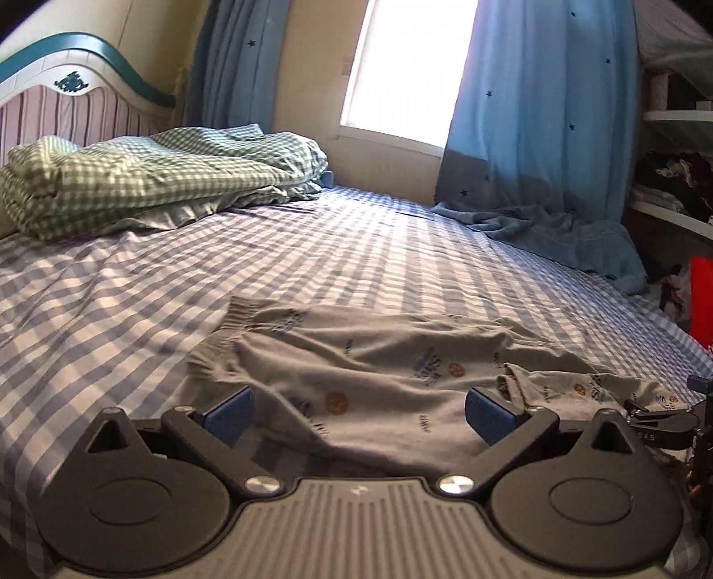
<question>Camera-wise, the point at (248, 347) or the point at (548, 288), which is closer?</question>
<answer>the point at (248, 347)</answer>
<question>i need the depth for the point at (604, 336)</question>
<answer>around 0.48 m</answer>
<question>Depth reading at the point at (108, 420)?</question>
<answer>around 0.07 m</answer>
<question>what is distance between the point at (261, 118) and the point at (79, 272)</question>
<answer>around 1.26 m</answer>
<question>Give the depth of the point at (392, 511) relative to the camera.</question>
<answer>around 0.05 m</answer>
